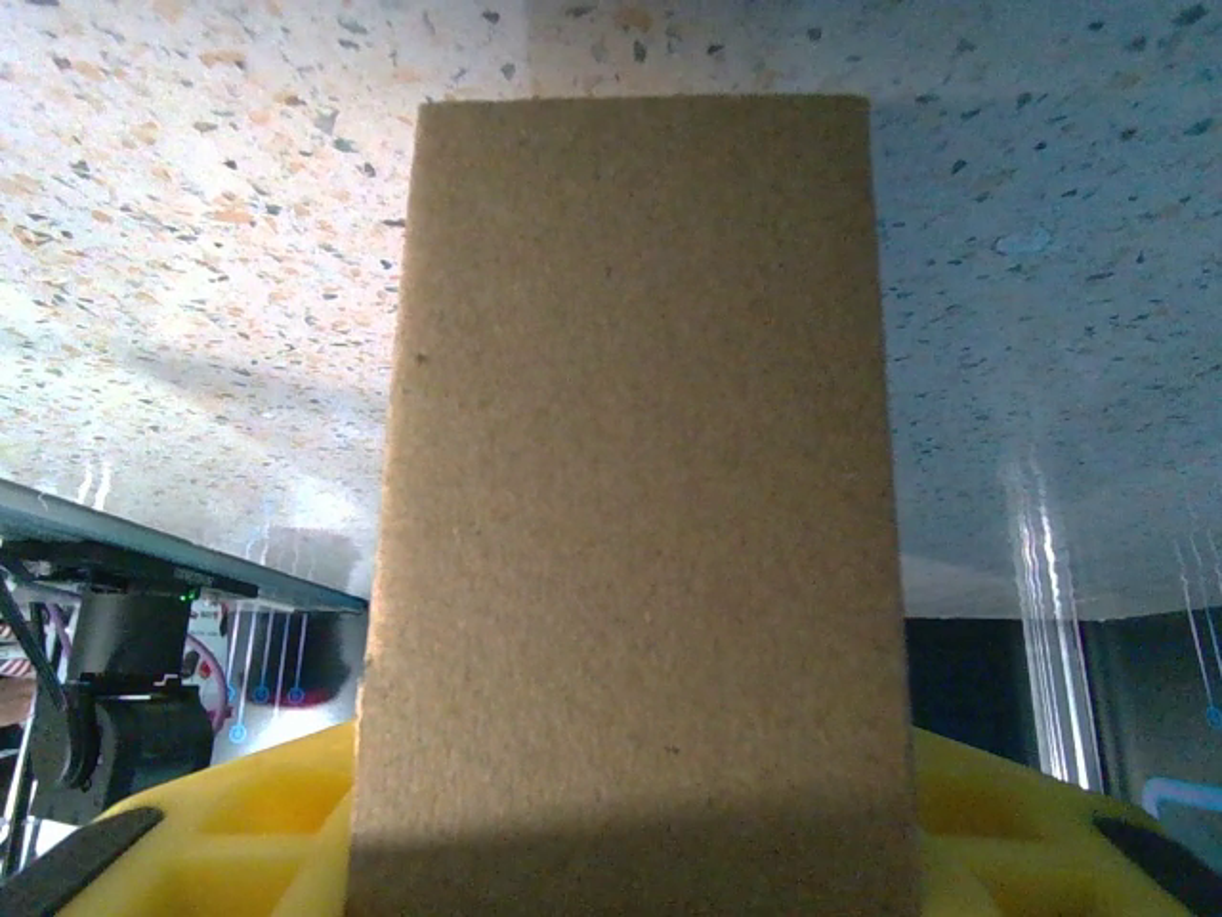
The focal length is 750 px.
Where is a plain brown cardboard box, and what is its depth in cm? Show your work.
Position in the image: (634, 705)
Edge pixels: (384, 506), (890, 506)
Apparent size = 890 − 384 = 506 px
True size ≈ 4.0 cm
Distance from the camera = focal length × true size / apparent size = 750 × 4.0 / 506 = 5.9 cm
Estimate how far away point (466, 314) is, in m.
0.063
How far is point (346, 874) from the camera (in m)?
0.054
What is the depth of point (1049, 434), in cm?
19.7
